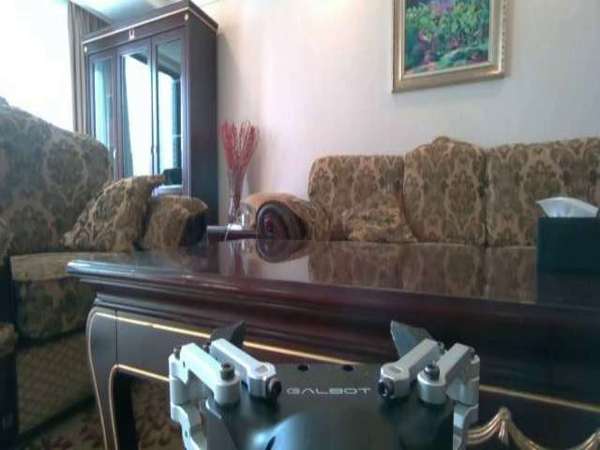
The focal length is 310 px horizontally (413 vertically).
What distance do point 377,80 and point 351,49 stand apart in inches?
12.11

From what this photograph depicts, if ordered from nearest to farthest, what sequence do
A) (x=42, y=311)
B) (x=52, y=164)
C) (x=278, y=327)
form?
(x=278, y=327), (x=42, y=311), (x=52, y=164)

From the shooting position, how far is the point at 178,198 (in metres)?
1.608

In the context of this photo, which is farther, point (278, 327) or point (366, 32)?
point (366, 32)

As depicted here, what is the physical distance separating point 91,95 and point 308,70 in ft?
8.178

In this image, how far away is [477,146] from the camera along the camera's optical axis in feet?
6.639

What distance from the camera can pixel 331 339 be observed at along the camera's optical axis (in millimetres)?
546

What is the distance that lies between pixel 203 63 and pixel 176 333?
106.28 inches

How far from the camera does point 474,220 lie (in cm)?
191.1

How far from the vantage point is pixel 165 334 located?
69.3 centimetres

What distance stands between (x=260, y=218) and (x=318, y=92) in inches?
46.96

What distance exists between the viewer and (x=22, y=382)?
987 mm

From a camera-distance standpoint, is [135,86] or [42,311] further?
[135,86]

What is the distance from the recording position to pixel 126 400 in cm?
76.7

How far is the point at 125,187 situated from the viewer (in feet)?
5.048

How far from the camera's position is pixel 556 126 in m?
2.011

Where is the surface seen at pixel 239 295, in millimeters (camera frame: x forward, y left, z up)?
(581, 121, -94)

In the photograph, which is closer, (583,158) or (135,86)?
(583,158)

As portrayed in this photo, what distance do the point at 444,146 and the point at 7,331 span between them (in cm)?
230.3

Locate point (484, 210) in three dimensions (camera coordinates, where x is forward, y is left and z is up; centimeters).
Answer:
(190.8, -114.4, 9.2)

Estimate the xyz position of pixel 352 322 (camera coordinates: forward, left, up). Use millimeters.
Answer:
(530, -86, -120)

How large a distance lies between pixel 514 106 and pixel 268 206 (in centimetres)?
178.4

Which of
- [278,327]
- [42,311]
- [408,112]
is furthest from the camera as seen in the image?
[408,112]
